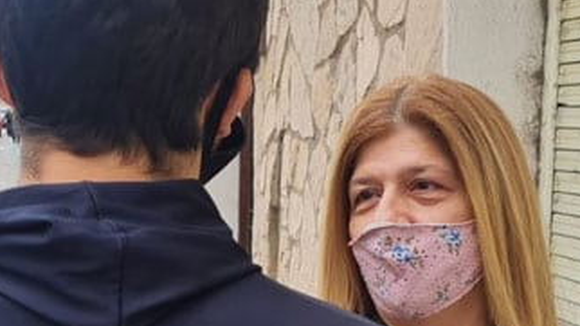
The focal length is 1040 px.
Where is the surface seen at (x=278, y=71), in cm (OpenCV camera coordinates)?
(-7, -59, 674)

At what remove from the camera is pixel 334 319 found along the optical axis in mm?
1040

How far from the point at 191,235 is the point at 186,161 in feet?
0.33

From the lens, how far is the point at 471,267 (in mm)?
1930

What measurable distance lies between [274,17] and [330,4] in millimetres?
1353

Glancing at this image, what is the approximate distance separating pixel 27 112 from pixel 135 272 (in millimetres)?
212

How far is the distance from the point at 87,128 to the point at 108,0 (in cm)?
13

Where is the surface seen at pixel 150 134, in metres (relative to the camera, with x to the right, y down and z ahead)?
(-0.14, -0.03, 1.04)

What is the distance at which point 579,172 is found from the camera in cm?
375

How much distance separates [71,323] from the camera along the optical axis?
0.94 metres

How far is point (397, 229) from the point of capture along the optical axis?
77.7 inches

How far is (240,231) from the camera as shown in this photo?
8502 millimetres

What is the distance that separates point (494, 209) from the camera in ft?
6.17

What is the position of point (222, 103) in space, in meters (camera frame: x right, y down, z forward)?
(-0.07, -0.06, 1.12)

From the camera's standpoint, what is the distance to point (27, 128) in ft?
3.45

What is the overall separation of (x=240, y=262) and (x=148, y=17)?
0.25 meters

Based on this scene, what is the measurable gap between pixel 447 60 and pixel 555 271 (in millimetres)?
901

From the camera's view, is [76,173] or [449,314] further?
[449,314]

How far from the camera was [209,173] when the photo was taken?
46.2 inches

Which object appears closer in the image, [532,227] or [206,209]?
[206,209]

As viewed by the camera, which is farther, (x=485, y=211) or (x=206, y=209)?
(x=485, y=211)
